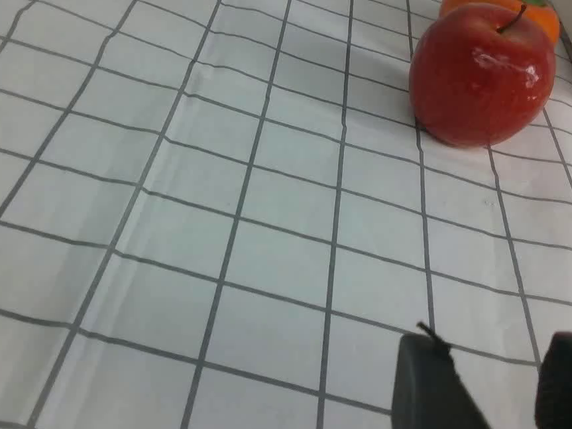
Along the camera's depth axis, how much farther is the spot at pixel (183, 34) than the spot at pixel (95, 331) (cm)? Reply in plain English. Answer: Roughly 14.6 centimeters.
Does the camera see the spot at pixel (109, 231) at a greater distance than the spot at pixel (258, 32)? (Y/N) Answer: N.
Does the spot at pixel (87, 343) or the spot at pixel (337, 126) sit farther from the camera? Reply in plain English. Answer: I'd go with the spot at pixel (337, 126).
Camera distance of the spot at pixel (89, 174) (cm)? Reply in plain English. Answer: About 24.8 centimeters from the camera.
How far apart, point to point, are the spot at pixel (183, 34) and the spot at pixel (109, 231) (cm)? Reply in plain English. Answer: My estimate is 16.0 centimeters.
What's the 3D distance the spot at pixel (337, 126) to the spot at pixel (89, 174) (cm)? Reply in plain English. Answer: Close to 13.1 centimeters.
